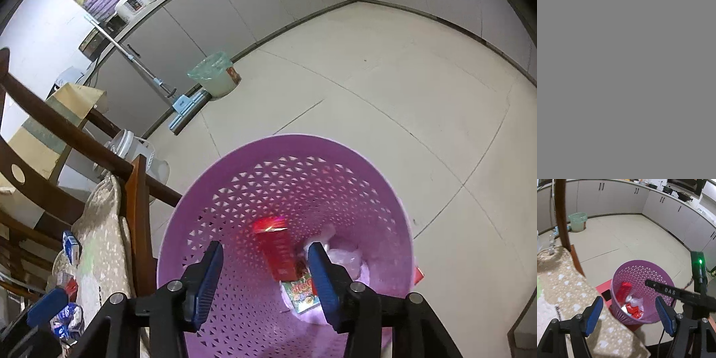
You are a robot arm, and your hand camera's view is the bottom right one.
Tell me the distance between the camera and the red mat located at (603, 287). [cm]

Estimated at 49.6 centimetres.

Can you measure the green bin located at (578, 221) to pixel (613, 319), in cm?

Approximately 116.3 centimetres.

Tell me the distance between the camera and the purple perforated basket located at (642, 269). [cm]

It's 35.6 centimetres away.

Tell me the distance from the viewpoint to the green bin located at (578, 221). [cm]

That's 92.0 centimetres.

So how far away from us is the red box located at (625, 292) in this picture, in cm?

Roughly 36.3 centimetres.

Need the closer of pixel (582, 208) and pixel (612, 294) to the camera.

Pixel (612, 294), by the look of it.

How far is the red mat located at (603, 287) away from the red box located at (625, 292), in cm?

They're about 18.1 centimetres apart.

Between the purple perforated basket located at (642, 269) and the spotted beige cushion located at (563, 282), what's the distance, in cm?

The distance is about 27.7 centimetres.

